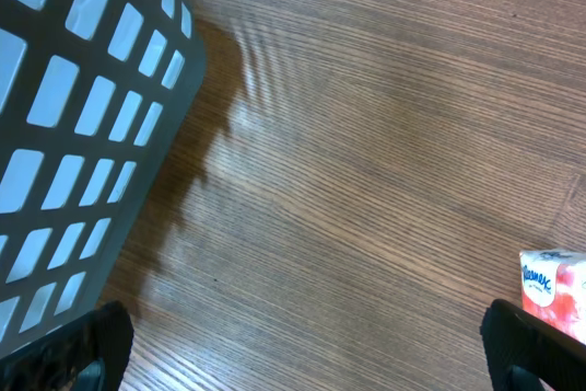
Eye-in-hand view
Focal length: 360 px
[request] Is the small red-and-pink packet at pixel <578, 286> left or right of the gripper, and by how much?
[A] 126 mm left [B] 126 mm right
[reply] [B] 126 mm right
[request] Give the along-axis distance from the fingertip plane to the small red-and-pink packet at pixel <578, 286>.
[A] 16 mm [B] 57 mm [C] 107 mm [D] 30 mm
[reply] [B] 57 mm
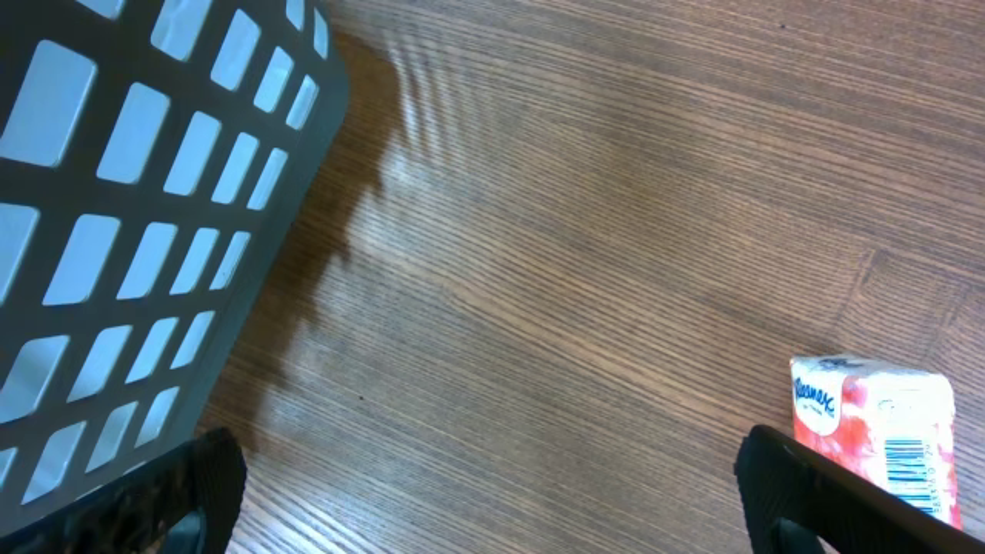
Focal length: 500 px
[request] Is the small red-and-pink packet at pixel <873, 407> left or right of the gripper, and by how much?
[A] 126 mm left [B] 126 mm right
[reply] [B] 126 mm right
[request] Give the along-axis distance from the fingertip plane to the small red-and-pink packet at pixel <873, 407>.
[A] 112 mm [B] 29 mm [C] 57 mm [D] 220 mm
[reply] [C] 57 mm
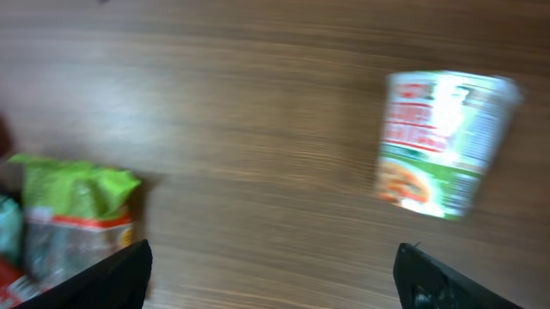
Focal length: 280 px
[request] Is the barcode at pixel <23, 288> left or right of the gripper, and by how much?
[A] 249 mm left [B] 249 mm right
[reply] [A] 249 mm left
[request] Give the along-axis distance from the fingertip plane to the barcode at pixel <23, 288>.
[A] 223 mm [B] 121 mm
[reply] [B] 121 mm
